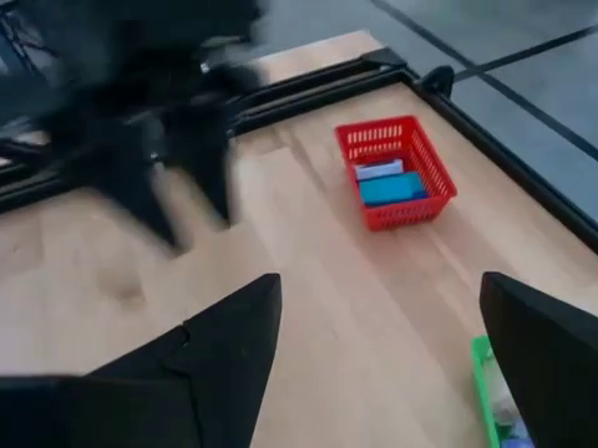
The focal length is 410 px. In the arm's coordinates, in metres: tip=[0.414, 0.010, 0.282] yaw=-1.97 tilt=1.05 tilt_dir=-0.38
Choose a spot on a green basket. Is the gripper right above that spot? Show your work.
Green basket: pixel (481, 352)
Going straight down, the gripper lands: below the picture
Offset right in the picture ≈ 0.098 m
Offset up in the picture ≈ 0.082 m
Picture right, in the arm's axes = (cos(yaw), sin(yaw)) = (cos(-1.97), sin(-1.97)) = (-0.389, -0.921)
Picture up, in the arm's axes = (-sin(yaw), cos(yaw)) = (0.921, -0.389)
Move = offset right × picture right + offset up × picture up = 0.098 × (-0.389, -0.921) + 0.082 × (0.921, -0.389) = (0.037, -0.122) m
Goal = tip + move = (0.414, 0.010) + (0.037, -0.122) = (0.451, -0.112) m
Distance to move = √(0.037² + (-0.122)²) = 0.127 m
Lined up (within 0.02 m)? 0.127 ≥ 0.02, so no
